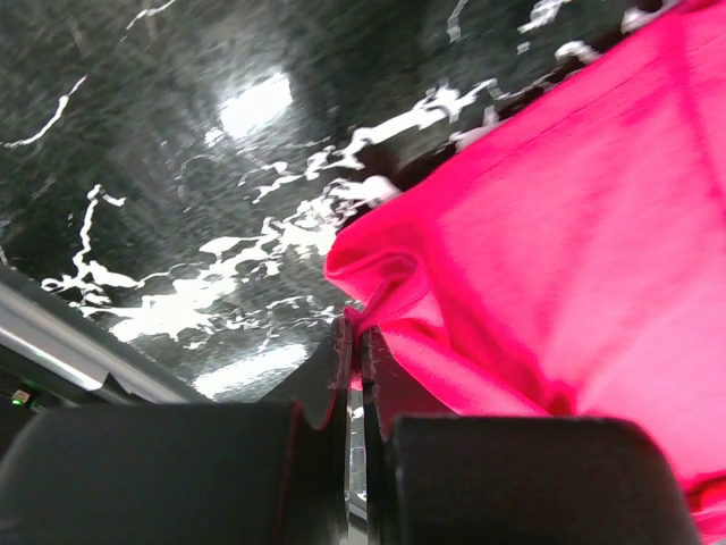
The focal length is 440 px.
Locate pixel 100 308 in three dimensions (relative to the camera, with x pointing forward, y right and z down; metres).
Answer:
(0.201, -0.121, 0.014)

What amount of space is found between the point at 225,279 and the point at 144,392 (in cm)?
12.7

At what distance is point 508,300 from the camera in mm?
199

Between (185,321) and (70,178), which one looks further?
(185,321)

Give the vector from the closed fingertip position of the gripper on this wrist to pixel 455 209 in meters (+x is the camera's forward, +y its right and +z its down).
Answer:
(0.013, 0.035, -0.044)

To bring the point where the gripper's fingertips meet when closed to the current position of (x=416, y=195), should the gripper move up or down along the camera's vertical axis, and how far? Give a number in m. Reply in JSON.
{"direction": "up", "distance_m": 0.048}

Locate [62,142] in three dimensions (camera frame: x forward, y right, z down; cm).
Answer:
(14.4, -9.9, -4.4)

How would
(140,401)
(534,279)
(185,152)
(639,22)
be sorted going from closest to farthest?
(639,22), (185,152), (534,279), (140,401)

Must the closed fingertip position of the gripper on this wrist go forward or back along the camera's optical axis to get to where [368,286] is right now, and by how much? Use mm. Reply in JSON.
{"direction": "forward", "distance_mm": 25}

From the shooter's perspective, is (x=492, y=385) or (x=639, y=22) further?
(x=492, y=385)

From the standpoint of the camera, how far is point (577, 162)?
0.153 meters

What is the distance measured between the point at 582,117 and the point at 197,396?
238mm

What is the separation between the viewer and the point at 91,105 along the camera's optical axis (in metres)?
0.136

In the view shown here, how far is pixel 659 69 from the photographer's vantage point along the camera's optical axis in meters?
0.132

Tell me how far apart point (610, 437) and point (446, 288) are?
15.8cm

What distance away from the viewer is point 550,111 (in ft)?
0.457

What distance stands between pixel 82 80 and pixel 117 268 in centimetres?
7.9

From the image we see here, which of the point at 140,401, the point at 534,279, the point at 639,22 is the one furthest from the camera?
the point at 140,401

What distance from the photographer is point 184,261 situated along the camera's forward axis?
18.2 cm

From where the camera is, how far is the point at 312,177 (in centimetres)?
15.6

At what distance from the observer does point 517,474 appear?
0.033 meters

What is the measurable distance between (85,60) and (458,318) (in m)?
0.166

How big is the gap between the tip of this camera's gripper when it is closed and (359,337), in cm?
0.8

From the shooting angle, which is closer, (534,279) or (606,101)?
(606,101)

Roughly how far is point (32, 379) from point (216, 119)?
0.615 feet

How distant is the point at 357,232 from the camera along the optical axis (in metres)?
0.169

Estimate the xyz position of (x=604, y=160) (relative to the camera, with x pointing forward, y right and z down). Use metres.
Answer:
(0.153, 0.083, -0.040)
